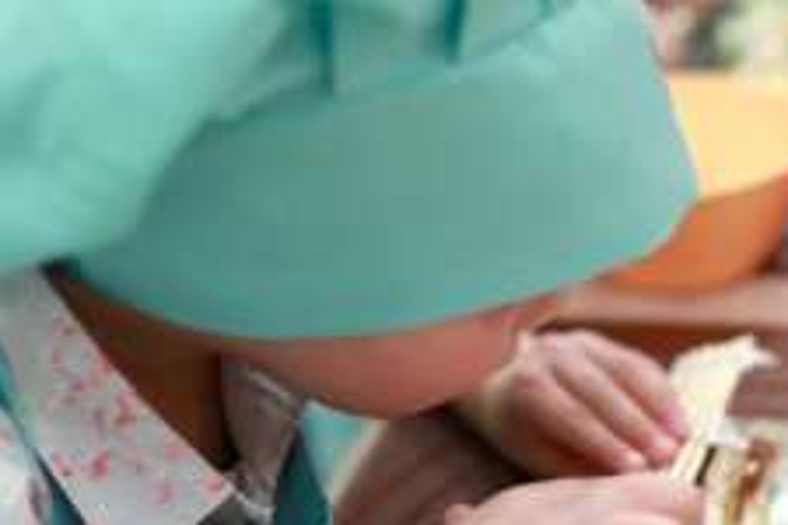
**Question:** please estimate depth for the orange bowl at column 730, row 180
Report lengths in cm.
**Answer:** Its depth is about 134 centimetres.

